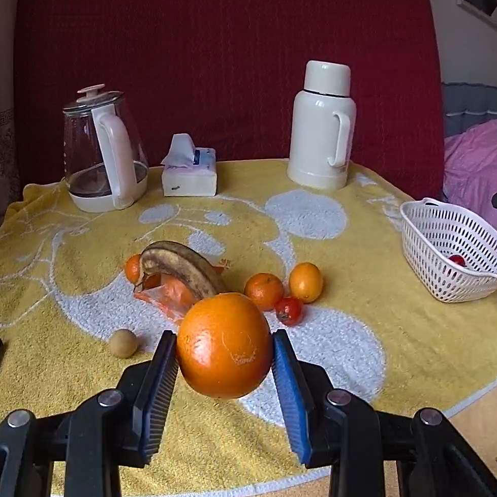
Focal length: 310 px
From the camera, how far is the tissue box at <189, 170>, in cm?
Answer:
About 51.4 centimeters from the camera.
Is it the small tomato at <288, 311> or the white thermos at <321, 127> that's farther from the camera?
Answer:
The white thermos is deeper.
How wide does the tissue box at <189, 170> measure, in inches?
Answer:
I'd estimate 3.6 inches.
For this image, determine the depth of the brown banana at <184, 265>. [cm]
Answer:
Roughly 27.4 centimeters from the viewpoint.
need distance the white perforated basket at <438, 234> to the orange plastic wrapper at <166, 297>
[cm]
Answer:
approx 40.3 centimeters
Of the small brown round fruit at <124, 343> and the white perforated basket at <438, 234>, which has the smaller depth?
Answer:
The small brown round fruit is closest.
